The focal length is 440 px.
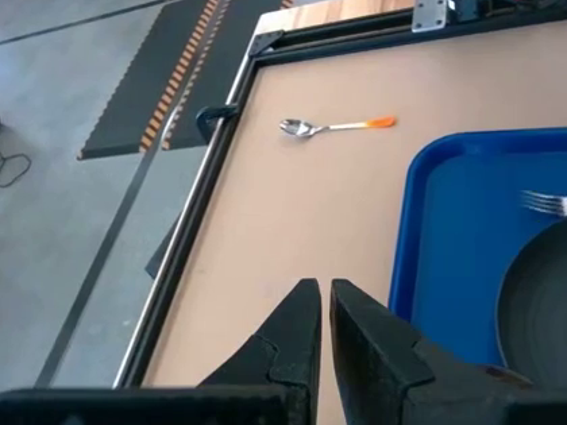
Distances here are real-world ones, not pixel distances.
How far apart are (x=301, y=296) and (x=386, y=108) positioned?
69.9cm

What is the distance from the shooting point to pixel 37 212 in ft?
6.858

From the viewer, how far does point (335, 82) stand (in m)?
0.830

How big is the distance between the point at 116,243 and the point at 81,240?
20.0cm

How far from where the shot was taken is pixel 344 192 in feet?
2.150

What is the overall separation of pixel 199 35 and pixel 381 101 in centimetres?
213.6

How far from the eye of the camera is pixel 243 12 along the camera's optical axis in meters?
2.591

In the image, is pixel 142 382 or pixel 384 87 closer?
pixel 142 382

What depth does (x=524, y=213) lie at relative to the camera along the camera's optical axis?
51.5cm

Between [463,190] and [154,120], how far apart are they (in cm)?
191.3

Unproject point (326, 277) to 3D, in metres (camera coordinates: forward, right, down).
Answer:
(0.572, 0.056, 0.085)

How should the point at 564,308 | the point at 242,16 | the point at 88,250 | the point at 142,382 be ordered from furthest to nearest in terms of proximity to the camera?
the point at 242,16
the point at 88,250
the point at 142,382
the point at 564,308

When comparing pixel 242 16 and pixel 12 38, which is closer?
pixel 242 16

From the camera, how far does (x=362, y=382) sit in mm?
76

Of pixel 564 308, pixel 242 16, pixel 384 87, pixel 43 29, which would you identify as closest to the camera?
pixel 564 308

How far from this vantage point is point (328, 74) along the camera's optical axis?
0.855m

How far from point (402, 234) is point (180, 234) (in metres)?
0.345

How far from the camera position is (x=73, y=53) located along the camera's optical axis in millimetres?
3051

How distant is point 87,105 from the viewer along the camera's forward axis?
2541 millimetres

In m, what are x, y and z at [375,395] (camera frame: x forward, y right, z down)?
(0.069, 0.015, 0.029)

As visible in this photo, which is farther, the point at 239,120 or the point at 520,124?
the point at 239,120

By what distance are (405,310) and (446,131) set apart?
0.317 m

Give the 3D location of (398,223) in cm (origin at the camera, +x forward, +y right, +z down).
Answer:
(58.8, 15.5, 1.5)
